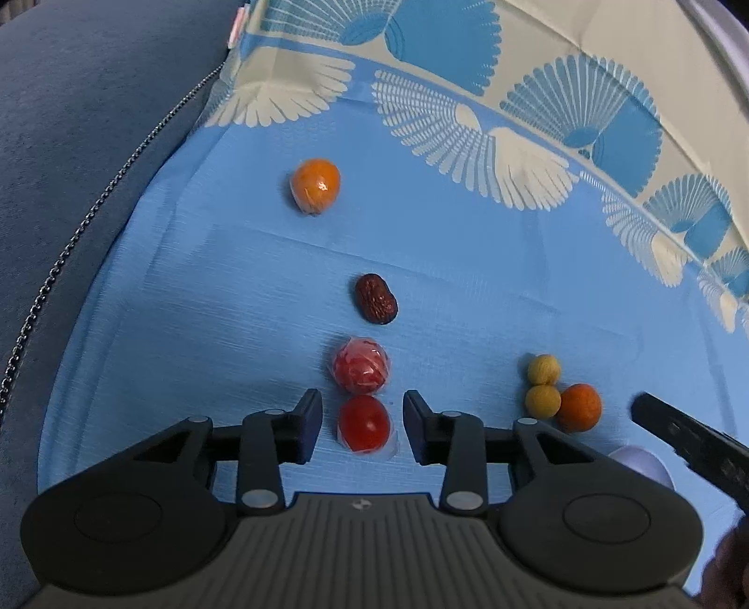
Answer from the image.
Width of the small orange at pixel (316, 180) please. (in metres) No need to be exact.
0.04 metres or so.
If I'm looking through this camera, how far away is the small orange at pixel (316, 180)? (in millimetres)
Estimated at 235 millimetres.
